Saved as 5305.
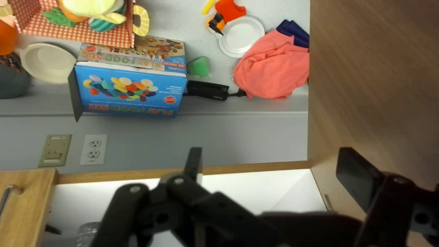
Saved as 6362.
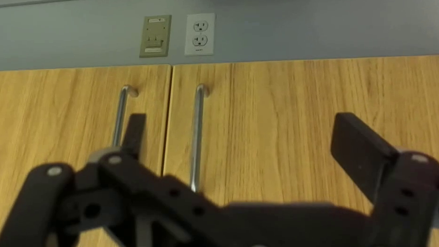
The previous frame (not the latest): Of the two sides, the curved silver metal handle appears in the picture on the left.
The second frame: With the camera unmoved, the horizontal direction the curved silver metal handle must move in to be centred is right.
